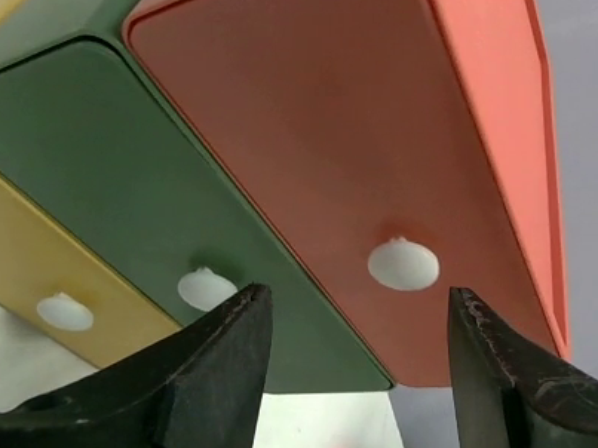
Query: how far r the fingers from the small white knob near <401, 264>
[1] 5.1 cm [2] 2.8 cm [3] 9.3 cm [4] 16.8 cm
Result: 2
